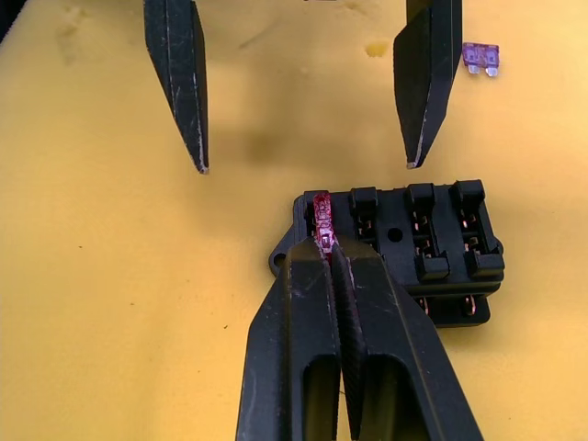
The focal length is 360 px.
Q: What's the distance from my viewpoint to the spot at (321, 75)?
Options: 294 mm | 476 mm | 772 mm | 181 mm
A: 181 mm
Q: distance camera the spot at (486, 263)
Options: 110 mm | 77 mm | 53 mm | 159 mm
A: 110 mm
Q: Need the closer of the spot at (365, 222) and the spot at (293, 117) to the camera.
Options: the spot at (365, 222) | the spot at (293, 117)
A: the spot at (365, 222)
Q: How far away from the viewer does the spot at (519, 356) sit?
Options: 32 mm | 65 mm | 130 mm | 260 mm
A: 130 mm
